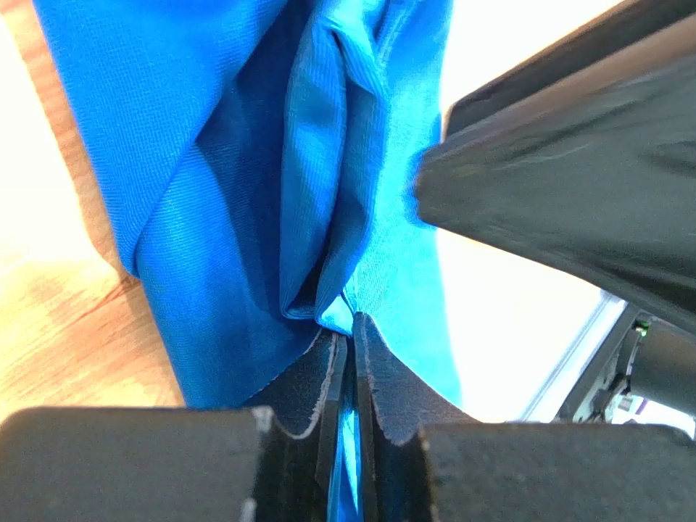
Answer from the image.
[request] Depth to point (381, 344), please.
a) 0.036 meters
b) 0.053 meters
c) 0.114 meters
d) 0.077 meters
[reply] c
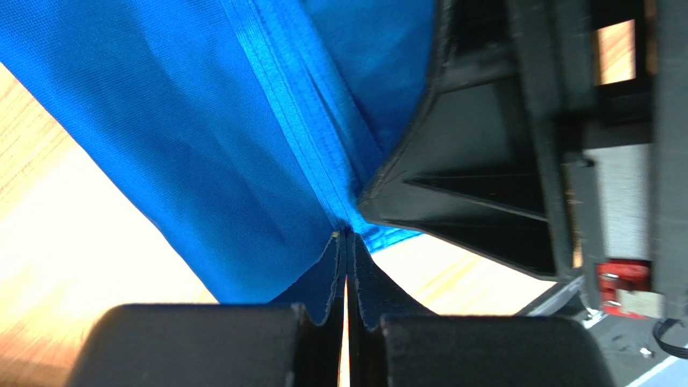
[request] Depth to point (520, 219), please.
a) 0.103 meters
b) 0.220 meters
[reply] a
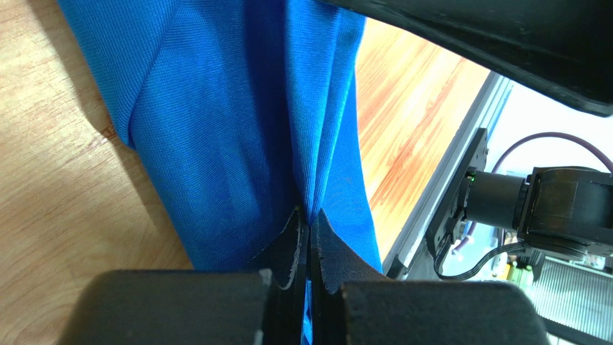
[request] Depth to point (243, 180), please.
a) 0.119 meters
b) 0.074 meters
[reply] a
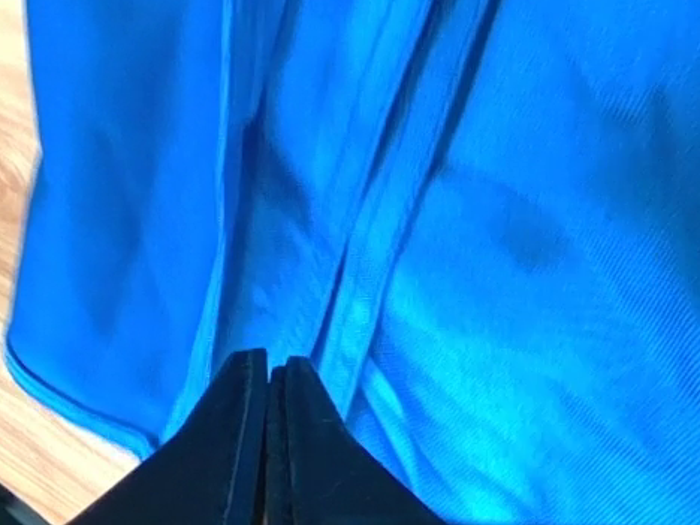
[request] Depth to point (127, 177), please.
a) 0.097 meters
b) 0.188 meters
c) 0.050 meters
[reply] b
